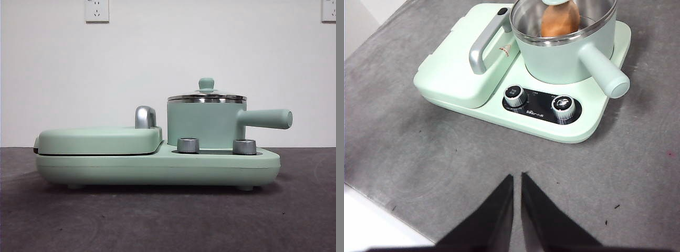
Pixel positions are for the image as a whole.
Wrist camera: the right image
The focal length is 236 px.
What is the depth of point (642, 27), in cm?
48.1
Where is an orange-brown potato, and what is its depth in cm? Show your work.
Location: (559, 20)
Opposite edges: (542, 22), (579, 15)
Apparent span = sqrt((579 - 542)^2 + (22 - 15)^2) = 38 px
Real span ≈ 5.7 cm
Distance from the camera = focal length * real span / apparent span = 236 * 5.7 / 38 = 35.4 cm
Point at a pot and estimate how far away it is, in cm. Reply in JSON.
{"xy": [565, 57], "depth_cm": 33.7}
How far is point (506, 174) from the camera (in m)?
0.390
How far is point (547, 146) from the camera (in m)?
0.395
